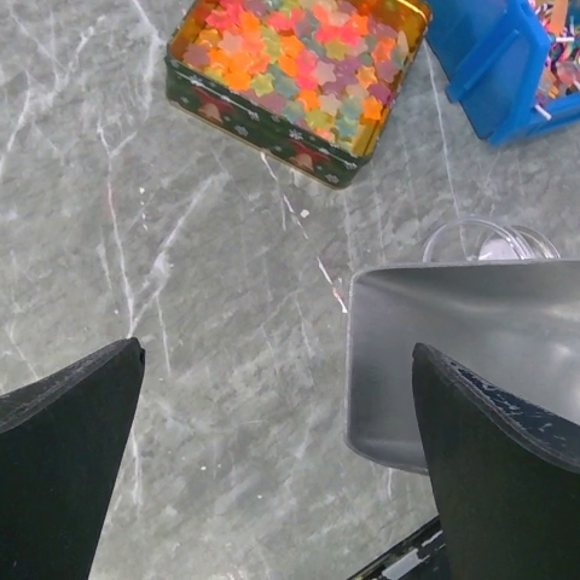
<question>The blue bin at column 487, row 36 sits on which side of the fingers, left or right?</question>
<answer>right</answer>
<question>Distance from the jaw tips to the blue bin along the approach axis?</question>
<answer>34.2 cm</answer>
